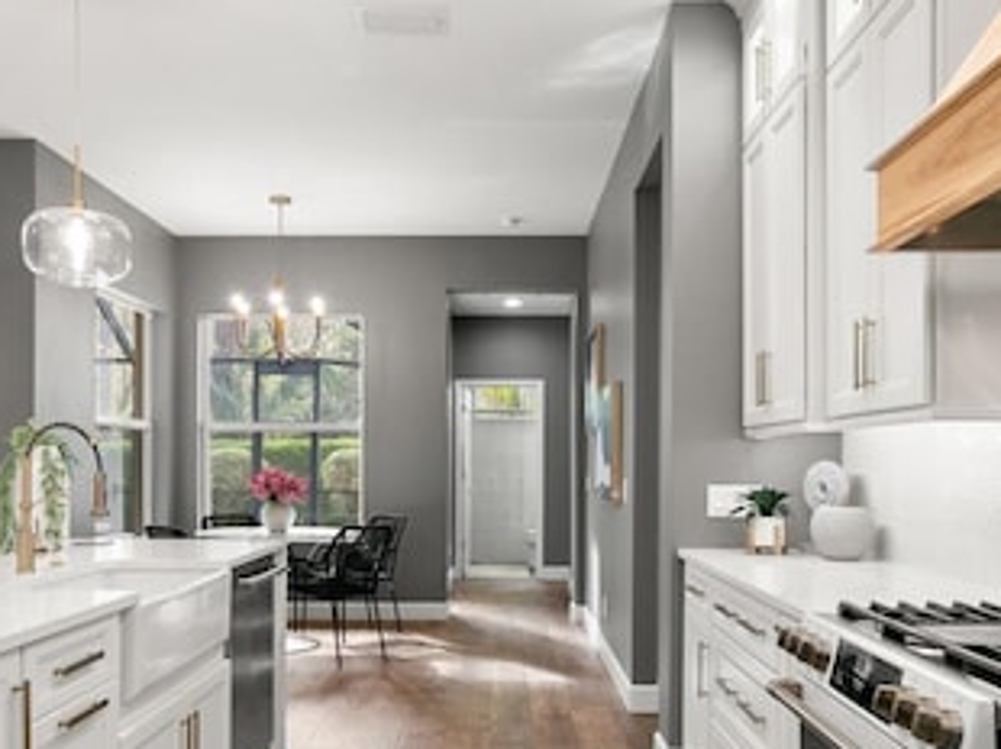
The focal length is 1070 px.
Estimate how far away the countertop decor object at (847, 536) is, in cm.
346.7
